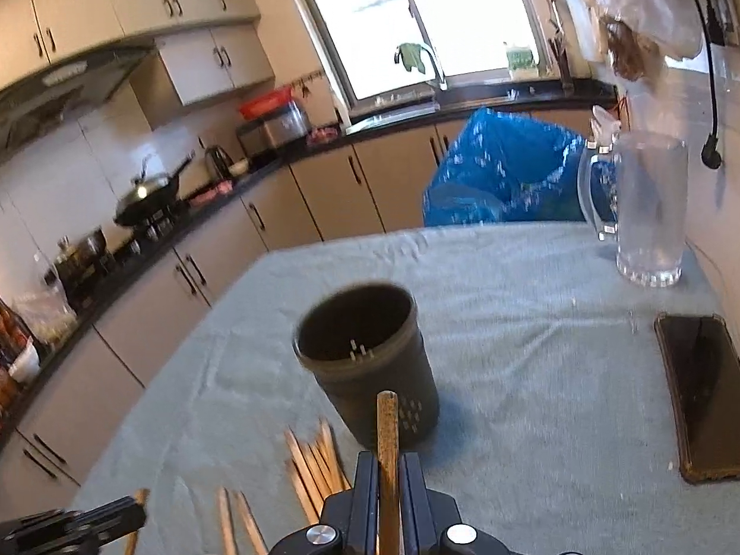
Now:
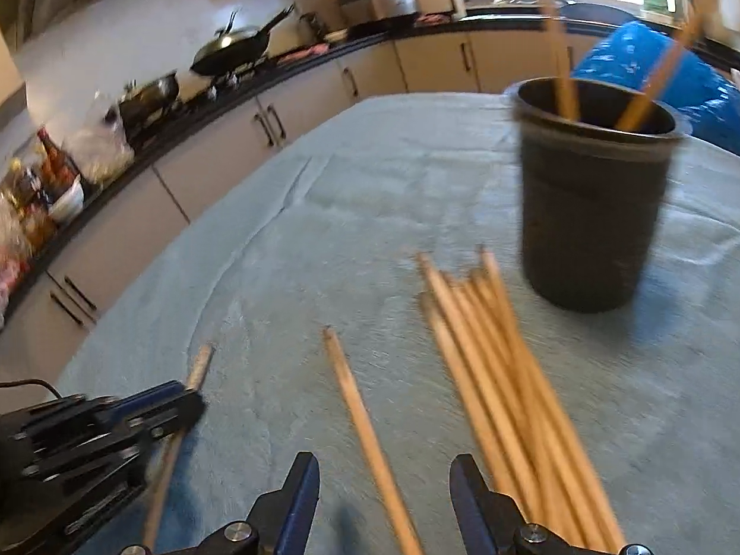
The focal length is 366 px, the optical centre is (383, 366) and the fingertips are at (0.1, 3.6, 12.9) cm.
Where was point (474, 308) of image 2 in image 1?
[318, 466]
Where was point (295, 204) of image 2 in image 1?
[208, 386]
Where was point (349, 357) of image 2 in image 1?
[250, 508]
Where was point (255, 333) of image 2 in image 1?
[195, 497]
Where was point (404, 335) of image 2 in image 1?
[280, 491]
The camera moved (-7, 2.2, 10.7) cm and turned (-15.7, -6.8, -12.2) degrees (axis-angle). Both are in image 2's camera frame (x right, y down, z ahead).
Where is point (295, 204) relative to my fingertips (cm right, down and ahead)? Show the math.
Match in image 1: (208, 386)
Lens distortion: too large to triangulate
Estimated depth ≈ 30.4 cm
Right of the camera ≈ -8.0 cm
Down from the camera ≈ -14.8 cm
From the fingertips = (right, down, depth) - fingertips = (-8.0, -14.8, 30.4) - (0.1, 3.6, 12.9) = (-8.1, -18.4, 17.5) cm
Between the fingers? no
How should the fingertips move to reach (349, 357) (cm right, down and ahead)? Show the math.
Match in image 1: (250, 508)
Lens distortion: too large to triangulate
Estimated depth ≈ 19.0 cm
Right of the camera = (x - centre x) · depth / focal length = (349 - 383) · 19.0 / 366 = -1.8 cm
Down from the camera = (y - centre y) · depth / focal length = (357 - 366) · 19.0 / 366 = -0.5 cm
From the fingertips = (right, down, depth) - fingertips = (-1.8, -0.5, 19.0) - (0.1, 3.6, 12.9) = (-1.9, -4.1, 6.1) cm
Between the fingers? no
